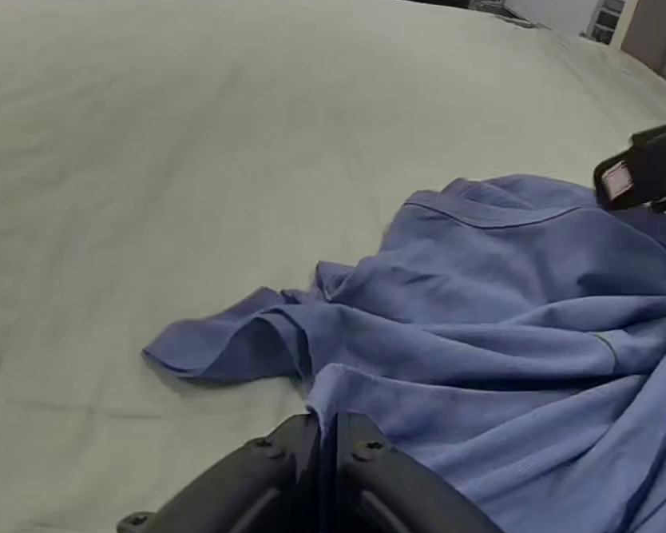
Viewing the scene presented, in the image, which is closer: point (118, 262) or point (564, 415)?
point (564, 415)

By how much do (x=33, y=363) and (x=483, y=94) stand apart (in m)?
0.512

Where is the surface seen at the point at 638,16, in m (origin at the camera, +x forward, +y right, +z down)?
(0.860, 0.782, -0.613)

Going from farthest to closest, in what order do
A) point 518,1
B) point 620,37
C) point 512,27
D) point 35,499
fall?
1. point 518,1
2. point 620,37
3. point 512,27
4. point 35,499

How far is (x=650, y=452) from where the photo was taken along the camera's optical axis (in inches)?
6.22

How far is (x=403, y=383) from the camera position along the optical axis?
183mm

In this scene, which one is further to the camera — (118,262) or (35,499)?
(118,262)

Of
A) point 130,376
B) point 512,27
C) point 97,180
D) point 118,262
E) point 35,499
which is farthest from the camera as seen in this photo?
point 512,27

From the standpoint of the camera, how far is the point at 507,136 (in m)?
0.426

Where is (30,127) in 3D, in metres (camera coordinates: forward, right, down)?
(0.309, -0.250, -0.110)

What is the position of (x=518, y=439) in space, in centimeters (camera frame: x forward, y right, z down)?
(16.8, 7.5, 7.1)

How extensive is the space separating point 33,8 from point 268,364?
682mm

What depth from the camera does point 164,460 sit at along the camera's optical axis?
0.560 feet

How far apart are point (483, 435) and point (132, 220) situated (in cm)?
22.5

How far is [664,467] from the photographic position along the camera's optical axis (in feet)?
0.522

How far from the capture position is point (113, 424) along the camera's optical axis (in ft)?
0.576

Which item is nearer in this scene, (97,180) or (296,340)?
(296,340)

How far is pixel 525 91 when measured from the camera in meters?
0.536

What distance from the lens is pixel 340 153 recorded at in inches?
13.72

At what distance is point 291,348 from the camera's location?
0.208 m

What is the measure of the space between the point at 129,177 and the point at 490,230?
242mm

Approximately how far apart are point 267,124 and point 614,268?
283mm

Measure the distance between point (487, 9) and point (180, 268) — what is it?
346.9 cm
